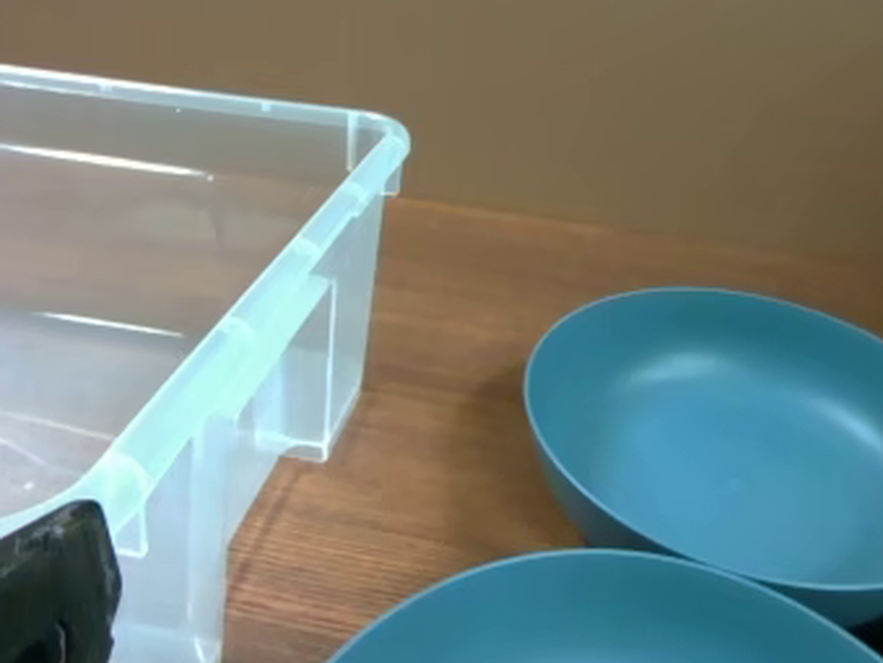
A card covers exactly one half of the image, right or left. Which half must it be if the part of the container at 48,256 is hidden? Answer: left
Seen through the back of a slide of this image, which side holds the container at 48,256, right or left? Answer: right
If a crop mistakenly cut the part of the light blue bowl at 759,445 out of the photo, which half was kept, right or left? Answer: left
